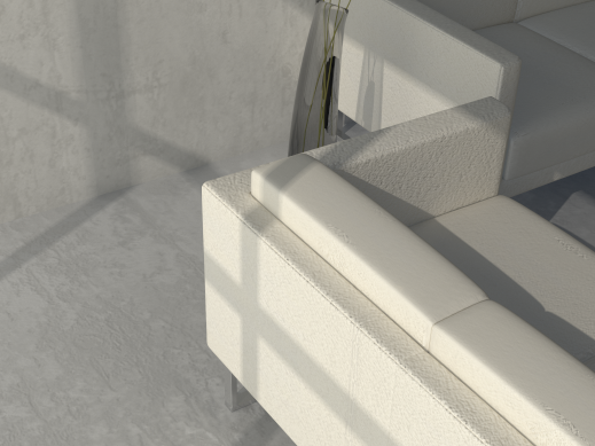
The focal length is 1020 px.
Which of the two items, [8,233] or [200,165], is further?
[200,165]

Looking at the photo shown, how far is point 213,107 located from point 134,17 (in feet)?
1.36

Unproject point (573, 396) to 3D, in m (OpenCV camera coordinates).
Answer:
(0.41, 0.26, 1.49)

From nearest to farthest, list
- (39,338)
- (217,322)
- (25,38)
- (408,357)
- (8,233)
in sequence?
(408,357)
(217,322)
(39,338)
(25,38)
(8,233)

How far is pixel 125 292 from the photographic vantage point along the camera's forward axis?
2.74m

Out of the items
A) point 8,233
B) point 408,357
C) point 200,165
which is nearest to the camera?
point 408,357

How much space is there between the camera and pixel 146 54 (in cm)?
300

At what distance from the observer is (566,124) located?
2.87 m

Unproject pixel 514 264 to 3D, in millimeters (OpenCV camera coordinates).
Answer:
(482, 91, 2240)

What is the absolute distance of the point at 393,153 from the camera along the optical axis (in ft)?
7.35

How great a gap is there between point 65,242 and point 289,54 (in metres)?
0.94

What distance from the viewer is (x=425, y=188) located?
236 cm

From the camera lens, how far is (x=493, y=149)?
243 cm

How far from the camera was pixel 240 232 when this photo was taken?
2.00 metres

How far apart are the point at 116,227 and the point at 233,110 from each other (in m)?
0.56

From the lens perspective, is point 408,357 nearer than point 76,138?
Yes

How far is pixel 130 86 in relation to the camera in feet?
9.90

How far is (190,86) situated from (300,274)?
1.42 m

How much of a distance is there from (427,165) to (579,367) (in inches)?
34.1

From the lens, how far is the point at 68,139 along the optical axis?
118 inches

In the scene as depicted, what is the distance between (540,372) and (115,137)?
6.07 ft

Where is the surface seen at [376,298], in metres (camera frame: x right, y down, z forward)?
(0.14, 0.13, 1.76)

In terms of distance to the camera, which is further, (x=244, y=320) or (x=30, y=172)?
(x=30, y=172)
